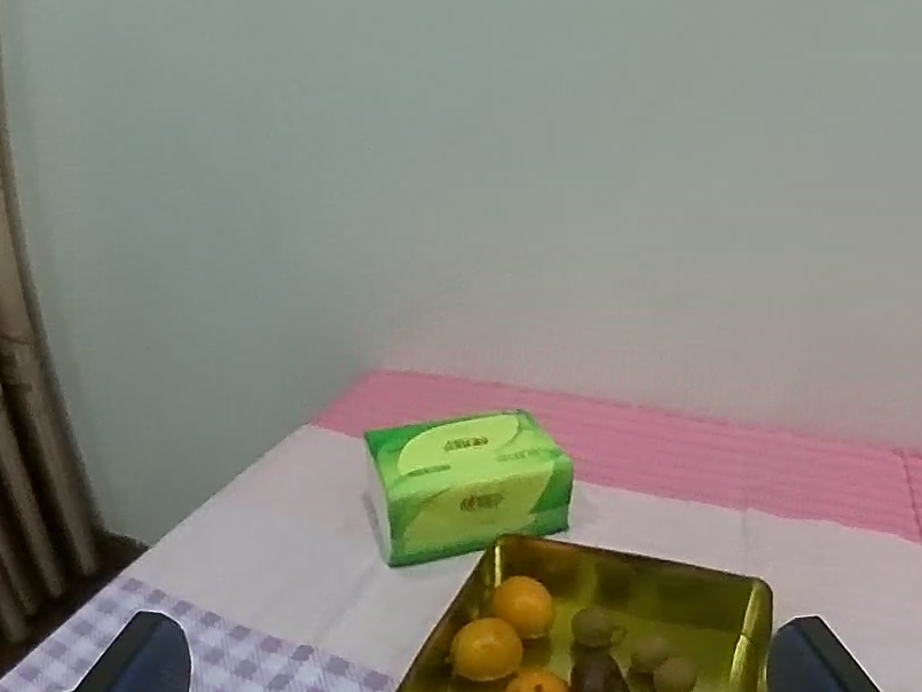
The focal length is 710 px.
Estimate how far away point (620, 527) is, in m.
0.518
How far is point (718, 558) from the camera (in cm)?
47.9
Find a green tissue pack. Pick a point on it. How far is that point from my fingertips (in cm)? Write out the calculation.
Where the fingertips would meet: at (475, 598), depth ≈ 13.1 cm
Green tissue pack: at (467, 484), depth ≈ 47.2 cm
Ahead = object depth - fingertip depth = 47.2 - 13.1 = 34.1 cm
Right of the fingertips ≈ -0.5 cm
Down from the fingertips ≈ 1.1 cm
Total distance = √(ahead² + right² + down²) = √(34.1² + (-0.5)² + 1.1²) = 34.1 cm
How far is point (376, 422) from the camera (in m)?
0.675
